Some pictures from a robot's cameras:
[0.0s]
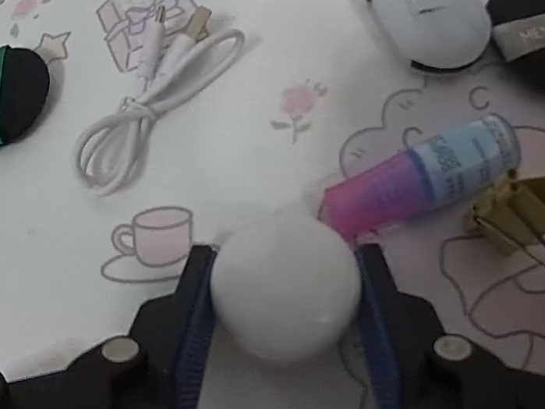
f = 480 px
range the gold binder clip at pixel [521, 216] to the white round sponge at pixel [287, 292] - 2.5 inches
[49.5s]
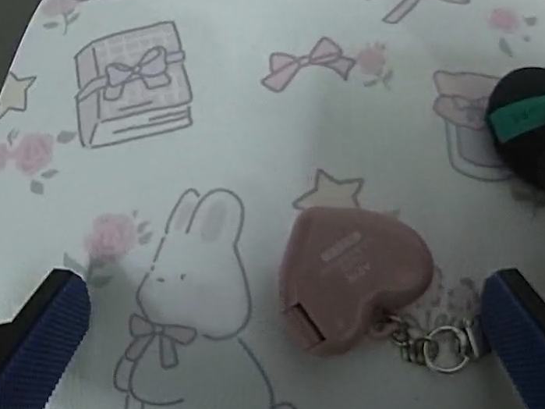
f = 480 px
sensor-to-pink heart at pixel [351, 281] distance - 3.9 inches
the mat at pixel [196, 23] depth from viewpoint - 6.1 inches
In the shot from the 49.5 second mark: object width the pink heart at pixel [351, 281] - 1.3 inches
